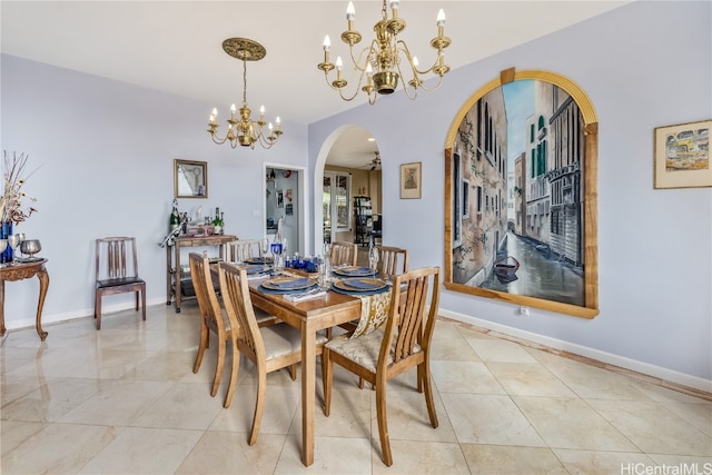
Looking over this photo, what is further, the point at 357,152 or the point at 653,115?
the point at 357,152

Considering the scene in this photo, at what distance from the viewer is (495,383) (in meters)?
2.25

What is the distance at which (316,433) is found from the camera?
5.75 ft

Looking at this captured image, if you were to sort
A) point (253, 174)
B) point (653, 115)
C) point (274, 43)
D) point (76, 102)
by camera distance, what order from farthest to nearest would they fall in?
1. point (253, 174)
2. point (76, 102)
3. point (274, 43)
4. point (653, 115)

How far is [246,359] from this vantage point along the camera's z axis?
2613 millimetres

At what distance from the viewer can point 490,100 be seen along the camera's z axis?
123 inches

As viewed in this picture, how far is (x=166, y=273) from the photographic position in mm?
4145

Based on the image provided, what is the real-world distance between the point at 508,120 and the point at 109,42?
368 centimetres

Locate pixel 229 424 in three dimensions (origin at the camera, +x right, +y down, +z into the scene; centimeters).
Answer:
(-71, 105, 182)

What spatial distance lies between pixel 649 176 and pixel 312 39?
284 cm

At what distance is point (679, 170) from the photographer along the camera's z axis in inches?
85.7

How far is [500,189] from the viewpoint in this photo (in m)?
3.14

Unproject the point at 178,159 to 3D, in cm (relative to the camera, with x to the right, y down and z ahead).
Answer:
(-229, -101, 416)

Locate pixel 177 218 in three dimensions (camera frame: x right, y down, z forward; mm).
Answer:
(-2259, -239, 4078)

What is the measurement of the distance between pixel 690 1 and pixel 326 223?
7918mm

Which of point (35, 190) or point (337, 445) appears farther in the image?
point (35, 190)

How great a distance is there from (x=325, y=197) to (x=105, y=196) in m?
6.11

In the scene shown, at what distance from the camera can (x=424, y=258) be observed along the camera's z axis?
12.3 feet

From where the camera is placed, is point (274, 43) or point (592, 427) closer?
point (592, 427)

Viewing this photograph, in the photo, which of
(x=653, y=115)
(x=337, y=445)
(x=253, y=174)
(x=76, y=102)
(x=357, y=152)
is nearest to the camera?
(x=337, y=445)

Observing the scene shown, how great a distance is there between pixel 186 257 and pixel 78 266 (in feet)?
3.70

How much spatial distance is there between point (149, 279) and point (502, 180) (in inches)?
168

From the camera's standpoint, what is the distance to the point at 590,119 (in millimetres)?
2508
